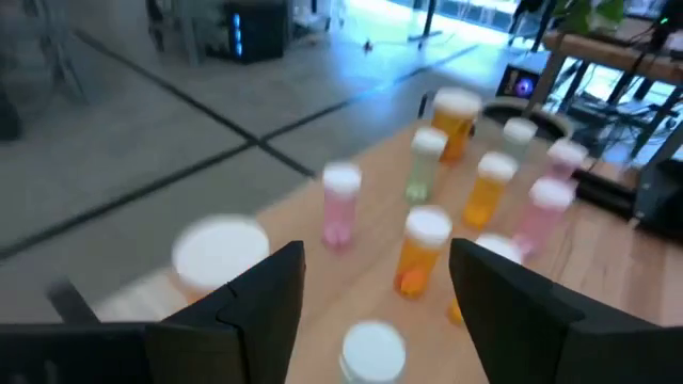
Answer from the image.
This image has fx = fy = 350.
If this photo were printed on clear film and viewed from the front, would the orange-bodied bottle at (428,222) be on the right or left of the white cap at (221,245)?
right
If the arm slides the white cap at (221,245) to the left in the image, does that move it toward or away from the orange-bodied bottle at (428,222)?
away from
